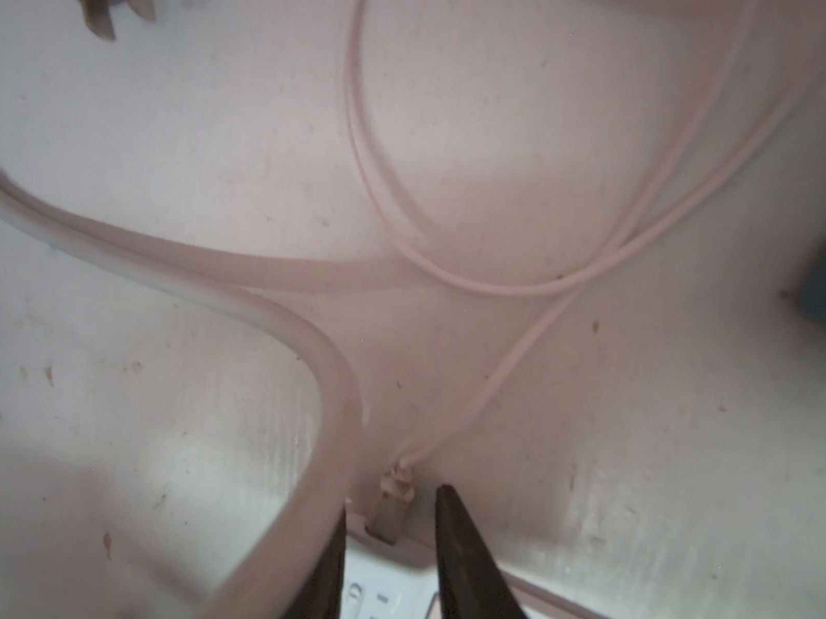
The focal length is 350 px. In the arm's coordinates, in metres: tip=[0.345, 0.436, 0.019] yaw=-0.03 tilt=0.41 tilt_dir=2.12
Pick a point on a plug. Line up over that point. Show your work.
Plug: pixel (391, 509)
Going straight down, the gripper lands at: (397, 503)
Gap right in the picture ≈ -0.002 m
Gap up in the picture ≈ -0.002 m
Picture right, in the arm's axes = (cos(yaw), sin(yaw)) = (cos(-0.03), sin(-0.03)) = (1.000, -0.030)
Picture up, in the arm's axes = (-sin(yaw), cos(yaw)) = (0.030, 1.000)
Move = gap right × picture right + gap up × picture up = -0.002 × (1.000, -0.030) + (-0.002) × (0.030, 1.000) = (-0.002, -0.002) m
Target = tip + move = (0.345, 0.436) + (-0.002, -0.002) = (0.343, 0.434) m
Length of the move = √((-0.002)² + (-0.002)²) = 0.003 m
Already lined up (within 0.02 m)? 0.003 < 0.02, so yes
